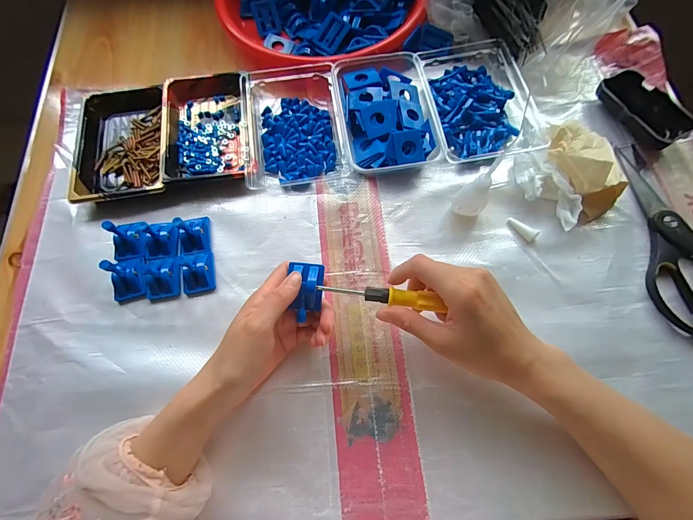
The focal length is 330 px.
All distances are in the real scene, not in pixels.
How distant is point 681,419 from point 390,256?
0.31 meters

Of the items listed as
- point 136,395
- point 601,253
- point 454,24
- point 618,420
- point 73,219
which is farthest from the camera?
point 454,24

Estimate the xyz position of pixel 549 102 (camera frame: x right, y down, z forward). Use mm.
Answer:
(263, -205, 425)

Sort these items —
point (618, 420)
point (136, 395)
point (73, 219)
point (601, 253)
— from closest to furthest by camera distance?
1. point (618, 420)
2. point (136, 395)
3. point (601, 253)
4. point (73, 219)

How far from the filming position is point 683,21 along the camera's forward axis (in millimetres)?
963

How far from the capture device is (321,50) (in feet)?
1.47

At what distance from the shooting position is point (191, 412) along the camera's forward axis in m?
0.25

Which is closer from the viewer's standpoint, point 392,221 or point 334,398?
point 334,398

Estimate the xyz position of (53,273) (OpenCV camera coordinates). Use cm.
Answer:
(-33.0, 1.5, 36.9)

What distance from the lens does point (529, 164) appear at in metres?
0.37

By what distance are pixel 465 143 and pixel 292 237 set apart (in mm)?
238

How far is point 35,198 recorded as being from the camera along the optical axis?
0.40 m

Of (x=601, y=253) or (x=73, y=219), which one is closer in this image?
(x=601, y=253)

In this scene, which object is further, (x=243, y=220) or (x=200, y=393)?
(x=243, y=220)

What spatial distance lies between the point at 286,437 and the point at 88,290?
0.878 feet

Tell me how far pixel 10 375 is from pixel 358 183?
1.365ft

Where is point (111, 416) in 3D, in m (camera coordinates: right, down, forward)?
(-0.225, 0.150, 0.313)

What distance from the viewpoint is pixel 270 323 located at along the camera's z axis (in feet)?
0.89

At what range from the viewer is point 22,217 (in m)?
0.39

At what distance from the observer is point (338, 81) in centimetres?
41.2

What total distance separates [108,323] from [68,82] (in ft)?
1.21

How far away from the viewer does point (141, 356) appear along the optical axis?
335 mm

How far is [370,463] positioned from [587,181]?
0.36 metres
